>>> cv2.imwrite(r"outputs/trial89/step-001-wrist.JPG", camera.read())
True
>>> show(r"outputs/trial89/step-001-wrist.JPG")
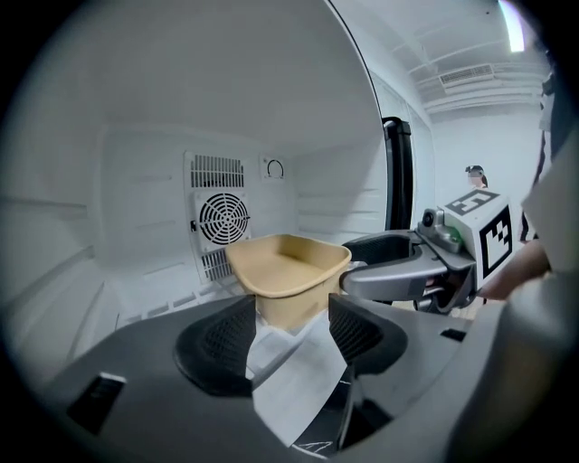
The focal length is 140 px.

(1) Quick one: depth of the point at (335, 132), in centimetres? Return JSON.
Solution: {"result_cm": 18.9}
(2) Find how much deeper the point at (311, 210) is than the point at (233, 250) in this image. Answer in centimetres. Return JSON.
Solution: {"result_cm": 15.8}
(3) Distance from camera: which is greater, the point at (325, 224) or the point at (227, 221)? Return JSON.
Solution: {"result": "point at (325, 224)"}
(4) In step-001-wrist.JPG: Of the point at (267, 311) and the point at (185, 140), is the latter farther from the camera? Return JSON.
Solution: {"result": true}
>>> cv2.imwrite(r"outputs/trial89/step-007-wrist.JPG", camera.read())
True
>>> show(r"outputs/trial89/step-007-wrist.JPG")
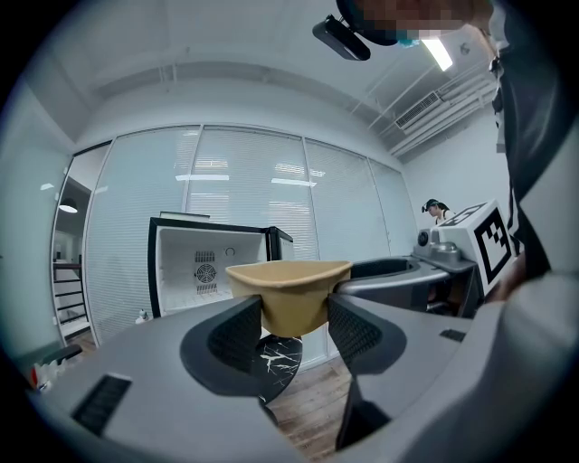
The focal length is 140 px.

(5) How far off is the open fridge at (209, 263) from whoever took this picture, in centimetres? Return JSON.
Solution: {"result_cm": 55.5}
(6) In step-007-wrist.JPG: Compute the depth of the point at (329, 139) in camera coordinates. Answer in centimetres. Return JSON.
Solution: {"result_cm": 155.1}
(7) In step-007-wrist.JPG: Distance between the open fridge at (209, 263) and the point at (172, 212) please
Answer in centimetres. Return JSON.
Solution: {"result_cm": 28.8}
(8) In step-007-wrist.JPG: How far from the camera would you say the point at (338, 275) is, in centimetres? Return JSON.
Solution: {"result_cm": 9.9}
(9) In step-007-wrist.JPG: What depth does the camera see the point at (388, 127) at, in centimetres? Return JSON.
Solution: {"result_cm": 196.9}
